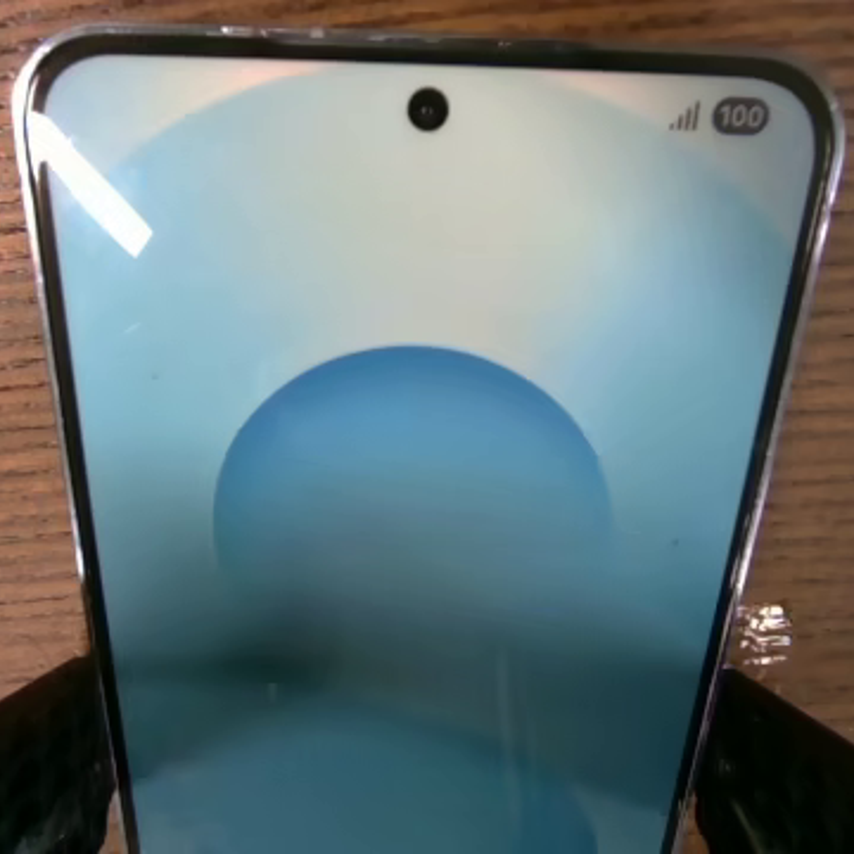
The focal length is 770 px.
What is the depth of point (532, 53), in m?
0.064
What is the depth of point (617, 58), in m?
0.064
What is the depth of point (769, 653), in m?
0.097
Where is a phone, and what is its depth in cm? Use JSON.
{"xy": [425, 257], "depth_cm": 6.9}
